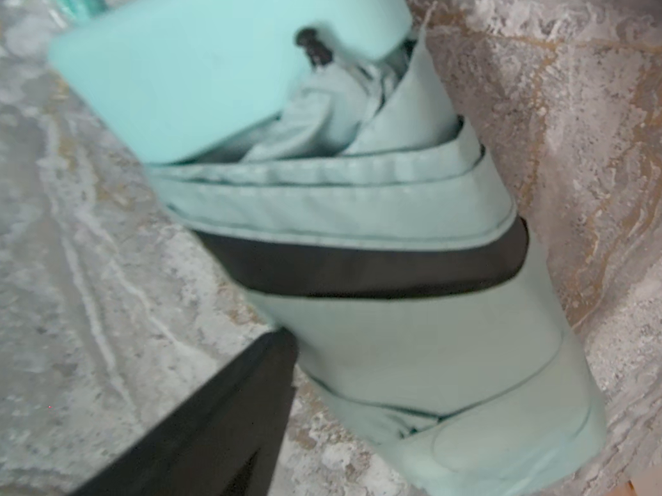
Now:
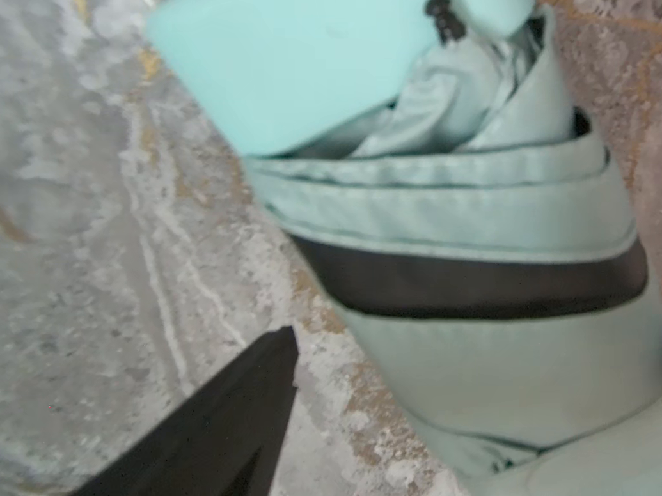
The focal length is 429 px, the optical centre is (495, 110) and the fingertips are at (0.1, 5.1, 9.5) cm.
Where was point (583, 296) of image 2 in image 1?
[459, 279]
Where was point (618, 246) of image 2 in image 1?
[488, 235]
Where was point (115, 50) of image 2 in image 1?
[29, 66]
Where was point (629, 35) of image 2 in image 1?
[520, 50]
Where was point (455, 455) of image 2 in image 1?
[364, 424]
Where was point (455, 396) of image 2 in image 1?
[358, 369]
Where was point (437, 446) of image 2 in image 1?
[347, 417]
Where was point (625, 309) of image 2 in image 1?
[499, 289]
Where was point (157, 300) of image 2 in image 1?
[82, 297]
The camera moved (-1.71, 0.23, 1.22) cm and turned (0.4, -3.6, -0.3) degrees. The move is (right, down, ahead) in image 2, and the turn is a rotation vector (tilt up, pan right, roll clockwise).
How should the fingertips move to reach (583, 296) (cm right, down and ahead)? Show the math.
In image 1: (459, 279)
Lens distortion: small
Corrected for the turn = (459, 279) rotated by (-0.4, 3.6, 0.3) degrees = (485, 282)
Shift in x = 485 - 583 = -98 px
Pixels from centre = 485 - 495 = -10 px
Depth = (focal length * move right - pixels from centre * move ahead) / shift = (429 * (-1.71) - (-10) * 1.22) / (-98) = (-733.59 - (-12.2)) / (-98) = -721.39 / (-98) = 7.4 cm
Right of the camera ≈ 1.5 cm
Down from the camera ≈ 3.0 cm
Offset = (right, down, depth) - fingertips = (1.5, 3.0, 7.4) - (0.1, 5.1, 9.5) = (1.4, -2.1, -2.1) cm
Is that point where the fingertips would close? no
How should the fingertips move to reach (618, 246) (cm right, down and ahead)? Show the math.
In image 1: (488, 235)
Lens distortion: small
Corrected for the turn = (488, 235) rotated by (-0.4, 3.6, 0.3) degrees = (514, 238)
Shift in x = 514 - 618 = -104 px
Pixels from centre = 514 - 495 = 19 px
Depth = (focal length * move right - pixels from centre * move ahead) / shift = (429 * (-1.71) - 19 * 1.22) / (-104) = (-733.59 - 23.18) / (-104) = -756.77 / (-104) = 7.3 cm
Right of the camera = (x - centre x) * depth / focal length = (618 - 495) * 7.3 / 429 = 2.1 cm
Down from the camera = (y - centre y) * depth / focal length = (246 - 110) * 7.3 / 429 = 2.3 cm
Offset = (right, down, depth) - fingertips = (2.1, 2.3, 7.3) - (0.1, 5.1, 9.5) = (2.0, -2.8, -2.2) cm
Is that point where the fingertips would close? no
